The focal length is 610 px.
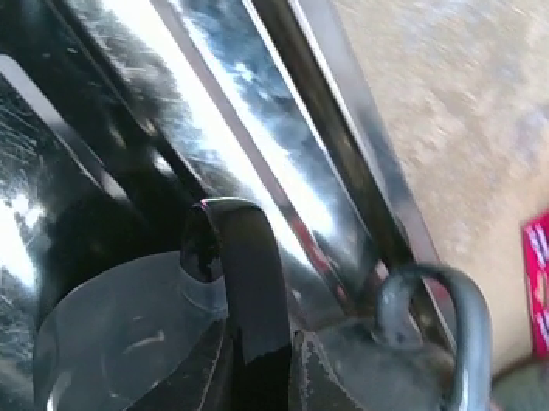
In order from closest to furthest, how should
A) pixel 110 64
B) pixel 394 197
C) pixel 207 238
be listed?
pixel 207 238, pixel 110 64, pixel 394 197

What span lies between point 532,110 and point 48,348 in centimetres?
20.7

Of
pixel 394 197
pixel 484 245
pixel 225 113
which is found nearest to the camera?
pixel 225 113

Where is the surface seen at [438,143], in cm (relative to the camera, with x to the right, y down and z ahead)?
(6.5, -2.5, 24.0)

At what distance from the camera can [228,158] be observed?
0.677ft

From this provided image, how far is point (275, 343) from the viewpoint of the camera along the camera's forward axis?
0.423 ft

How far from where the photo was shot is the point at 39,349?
0.181 meters

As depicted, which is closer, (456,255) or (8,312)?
(8,312)

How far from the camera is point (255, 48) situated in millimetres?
192

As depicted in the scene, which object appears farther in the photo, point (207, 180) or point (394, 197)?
point (394, 197)

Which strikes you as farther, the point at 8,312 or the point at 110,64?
the point at 8,312

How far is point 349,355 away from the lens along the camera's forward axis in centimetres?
23.4

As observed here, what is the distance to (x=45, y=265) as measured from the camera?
0.650 feet

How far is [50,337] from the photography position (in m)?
0.177

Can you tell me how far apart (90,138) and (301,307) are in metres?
0.112

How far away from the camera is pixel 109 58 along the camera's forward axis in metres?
0.177

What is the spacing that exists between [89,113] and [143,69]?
0.068 ft

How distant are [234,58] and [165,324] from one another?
8.6 cm

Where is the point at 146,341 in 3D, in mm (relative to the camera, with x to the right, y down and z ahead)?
(-33, 35, 155)

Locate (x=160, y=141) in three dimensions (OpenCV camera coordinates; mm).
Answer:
(-36, -20, 194)

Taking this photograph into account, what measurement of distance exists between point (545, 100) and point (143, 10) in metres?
0.169

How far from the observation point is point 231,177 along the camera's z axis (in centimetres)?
21.0

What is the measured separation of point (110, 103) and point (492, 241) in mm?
185
